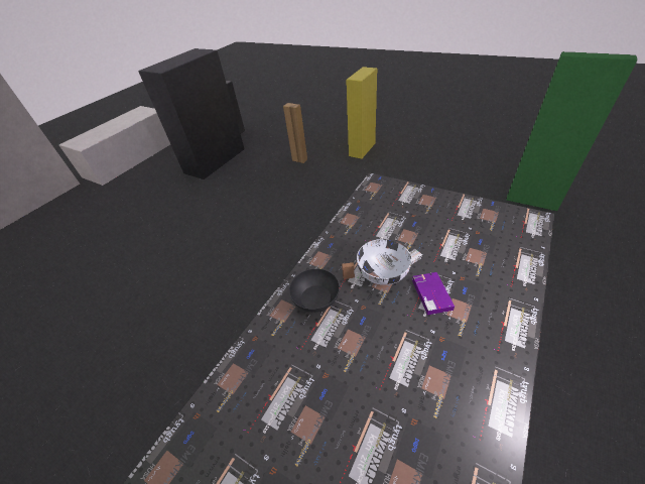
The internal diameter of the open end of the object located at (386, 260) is 15.1 cm.
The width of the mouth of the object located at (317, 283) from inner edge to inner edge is 13.8 cm.
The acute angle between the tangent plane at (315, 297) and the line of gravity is 90 degrees.
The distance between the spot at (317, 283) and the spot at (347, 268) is 9.9 cm.
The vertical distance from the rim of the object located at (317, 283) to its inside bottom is 4.6 cm.
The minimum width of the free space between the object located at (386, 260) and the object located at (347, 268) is 1.0 cm.
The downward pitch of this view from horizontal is 44 degrees.
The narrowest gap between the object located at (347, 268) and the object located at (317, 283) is 3.4 cm.
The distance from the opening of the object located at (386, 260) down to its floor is 6.5 cm.
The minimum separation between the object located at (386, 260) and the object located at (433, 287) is 2.2 cm.
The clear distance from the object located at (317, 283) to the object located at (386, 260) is 7.0 cm.
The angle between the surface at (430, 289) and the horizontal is 0 degrees.
